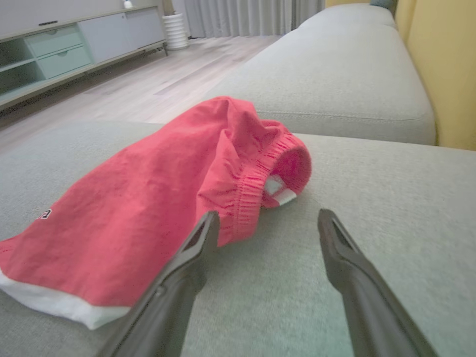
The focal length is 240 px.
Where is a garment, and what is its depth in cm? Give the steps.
Position in the image: (78, 266)
Opposite edges: (15, 298), (287, 129)
Span in the image = √((287 - 15)² + (298 - 129)²) = 320 px
Physical span ≈ 25.6 cm
Distance from the camera = focal length · physical span / span in the image = 240 · 25.6 / 320 = 19.2 cm
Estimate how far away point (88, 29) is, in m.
1.929
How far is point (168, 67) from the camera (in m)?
2.364
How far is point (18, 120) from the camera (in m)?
1.676
